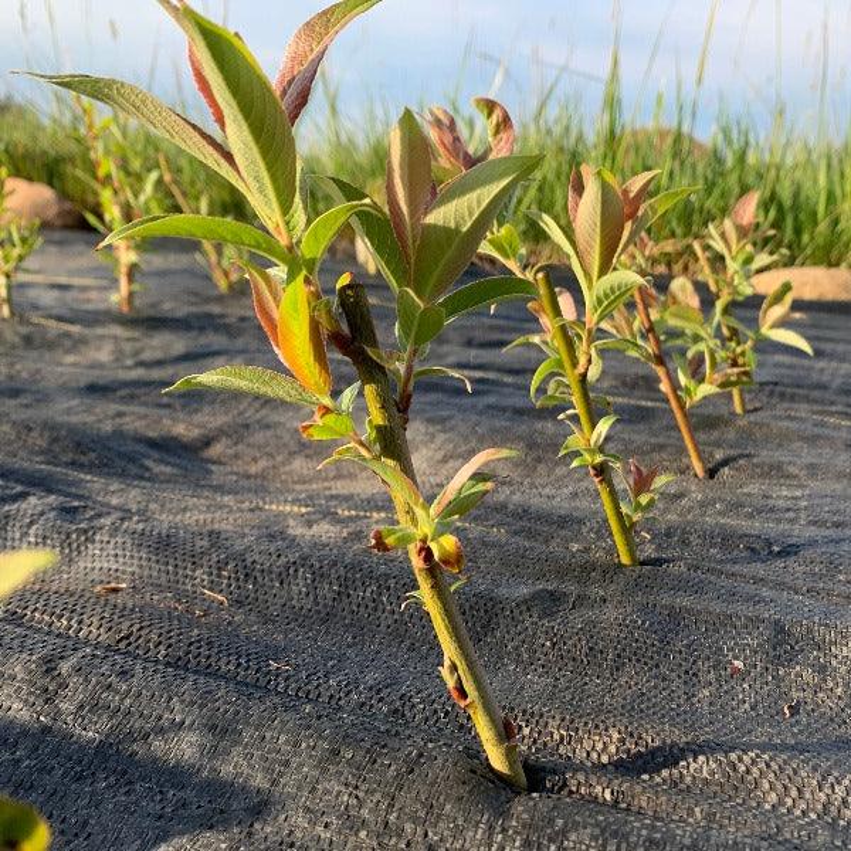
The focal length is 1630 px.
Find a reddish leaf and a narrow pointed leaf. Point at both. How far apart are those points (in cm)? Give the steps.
Reddish leaf: pixel (409, 182), depth ≈ 47.8 cm
Narrow pointed leaf: pixel (247, 117), depth ≈ 42.4 cm
Difference across the image ≈ 4.2 cm
Depth difference = 47.8 - 42.4 = 5.4 cm
Total distance = √(difference across the image² + depth difference²) = √(4.2² + 5.4²) = 6.8 cm
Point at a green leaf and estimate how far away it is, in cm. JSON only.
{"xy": [149, 117], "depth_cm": 44.8}
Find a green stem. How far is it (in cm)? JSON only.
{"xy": [423, 568], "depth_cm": 49.2}
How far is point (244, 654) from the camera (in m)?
0.67
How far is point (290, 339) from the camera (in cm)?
45.7
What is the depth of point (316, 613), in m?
0.73
